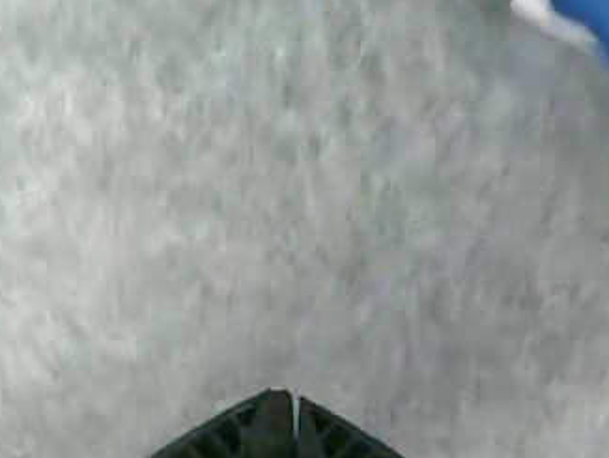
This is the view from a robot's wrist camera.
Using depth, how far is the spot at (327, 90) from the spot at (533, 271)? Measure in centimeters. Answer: About 6.4 cm.
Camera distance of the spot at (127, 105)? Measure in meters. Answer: I'd estimate 0.187 m.
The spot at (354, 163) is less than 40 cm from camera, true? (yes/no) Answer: yes
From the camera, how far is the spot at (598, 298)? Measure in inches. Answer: Maybe 7.7 in.
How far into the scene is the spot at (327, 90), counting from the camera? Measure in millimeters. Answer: Approximately 179 mm.
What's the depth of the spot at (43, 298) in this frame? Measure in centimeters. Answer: Somewhere near 21.5 cm.
